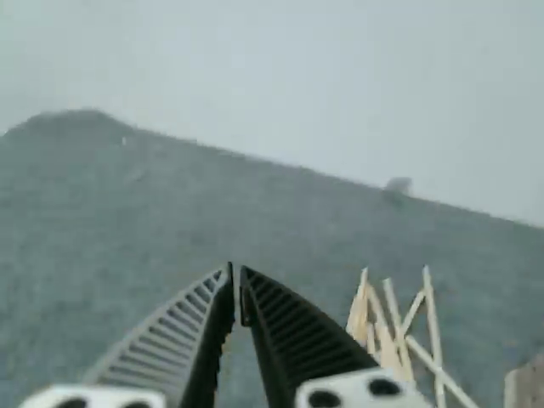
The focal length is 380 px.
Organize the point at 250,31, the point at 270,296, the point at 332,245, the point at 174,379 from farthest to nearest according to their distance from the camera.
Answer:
the point at 250,31, the point at 332,245, the point at 270,296, the point at 174,379

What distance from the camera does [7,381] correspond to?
0.783 feet

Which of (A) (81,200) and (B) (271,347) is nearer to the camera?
(B) (271,347)

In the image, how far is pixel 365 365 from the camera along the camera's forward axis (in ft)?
0.265

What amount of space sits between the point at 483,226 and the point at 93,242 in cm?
37.7

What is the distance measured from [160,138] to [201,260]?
0.662 feet

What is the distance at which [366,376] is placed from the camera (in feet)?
0.246

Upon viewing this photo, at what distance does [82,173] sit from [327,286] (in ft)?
0.897

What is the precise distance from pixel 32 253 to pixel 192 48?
1.037 feet

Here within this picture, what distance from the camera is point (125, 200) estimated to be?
37.3 centimetres

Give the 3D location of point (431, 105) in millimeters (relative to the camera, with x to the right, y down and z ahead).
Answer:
(185, -116, 445)

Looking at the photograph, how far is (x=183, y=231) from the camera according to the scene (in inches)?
13.66

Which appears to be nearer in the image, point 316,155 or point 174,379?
point 174,379

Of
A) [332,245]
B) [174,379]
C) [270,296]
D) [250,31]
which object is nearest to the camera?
[174,379]

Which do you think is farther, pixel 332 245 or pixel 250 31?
pixel 250 31

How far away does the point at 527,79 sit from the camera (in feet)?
1.308

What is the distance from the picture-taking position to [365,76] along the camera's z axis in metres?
0.453

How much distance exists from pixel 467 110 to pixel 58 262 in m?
0.441

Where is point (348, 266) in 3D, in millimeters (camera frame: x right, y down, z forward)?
(68, 53, 335)

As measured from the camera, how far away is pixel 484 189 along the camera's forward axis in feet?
1.572

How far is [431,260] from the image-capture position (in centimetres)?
35.3

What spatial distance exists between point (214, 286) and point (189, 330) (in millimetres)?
20

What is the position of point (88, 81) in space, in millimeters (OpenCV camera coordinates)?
(-265, -182, 561)
